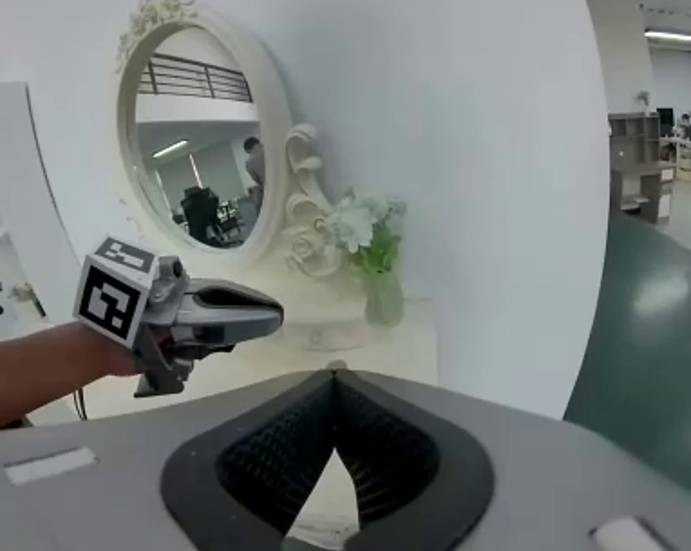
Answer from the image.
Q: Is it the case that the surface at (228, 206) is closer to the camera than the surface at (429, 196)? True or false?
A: false
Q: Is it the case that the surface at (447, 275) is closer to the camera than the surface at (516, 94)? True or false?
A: false
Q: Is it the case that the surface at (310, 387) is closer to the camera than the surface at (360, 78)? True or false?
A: true
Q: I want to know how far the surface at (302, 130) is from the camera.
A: ~46.7 cm
